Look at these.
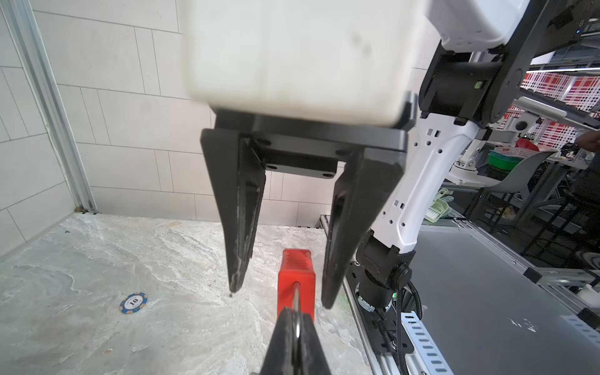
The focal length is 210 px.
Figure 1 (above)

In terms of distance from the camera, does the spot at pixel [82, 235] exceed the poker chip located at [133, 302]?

yes

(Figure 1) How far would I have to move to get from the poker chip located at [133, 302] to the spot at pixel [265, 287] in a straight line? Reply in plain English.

About 0.243 meters, straight-line.

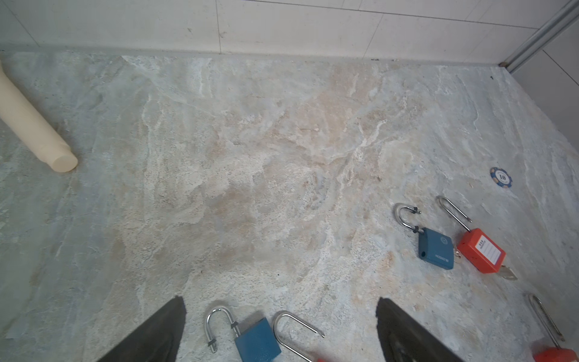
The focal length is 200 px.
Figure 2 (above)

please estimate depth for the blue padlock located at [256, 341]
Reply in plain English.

The blue padlock located at [256, 341] sits about 0.206 meters away.

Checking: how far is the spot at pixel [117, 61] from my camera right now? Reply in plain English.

It's about 0.346 meters away.

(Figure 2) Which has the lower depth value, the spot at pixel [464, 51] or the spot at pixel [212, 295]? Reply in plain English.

It's the spot at pixel [212, 295].

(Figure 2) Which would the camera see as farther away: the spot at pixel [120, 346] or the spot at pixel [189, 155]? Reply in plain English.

The spot at pixel [189, 155] is the more distant one.

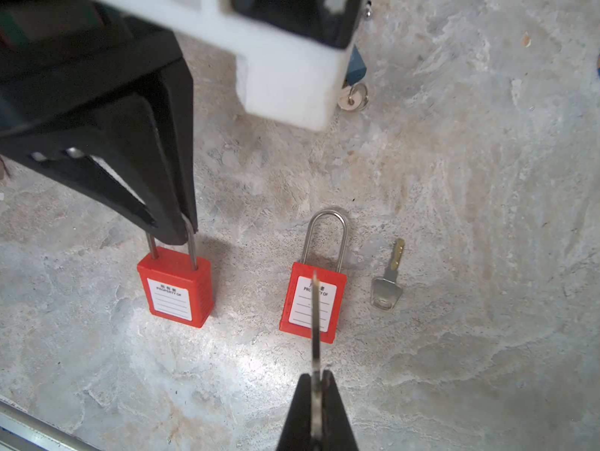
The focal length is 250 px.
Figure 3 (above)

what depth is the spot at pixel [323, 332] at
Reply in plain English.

The spot at pixel [323, 332] sits about 0.168 meters away.

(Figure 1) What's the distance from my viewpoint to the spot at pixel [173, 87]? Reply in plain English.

About 0.532 meters.

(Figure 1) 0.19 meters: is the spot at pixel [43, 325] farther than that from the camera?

yes

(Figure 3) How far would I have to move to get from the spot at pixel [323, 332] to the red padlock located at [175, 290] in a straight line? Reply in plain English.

Close to 0.101 meters.

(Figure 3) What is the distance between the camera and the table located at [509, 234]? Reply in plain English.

0.190 meters.

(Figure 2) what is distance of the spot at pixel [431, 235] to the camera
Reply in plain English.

Maybe 0.286 meters.

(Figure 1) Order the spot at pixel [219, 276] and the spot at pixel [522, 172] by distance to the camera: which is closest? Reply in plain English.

The spot at pixel [219, 276] is the nearer one.

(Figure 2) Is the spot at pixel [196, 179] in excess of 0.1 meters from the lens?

yes

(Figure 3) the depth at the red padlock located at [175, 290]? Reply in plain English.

0.166 meters or so.

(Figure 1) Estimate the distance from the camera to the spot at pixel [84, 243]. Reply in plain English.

About 0.497 meters.

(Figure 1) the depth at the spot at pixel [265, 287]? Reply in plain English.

It's roughly 0.446 meters from the lens.

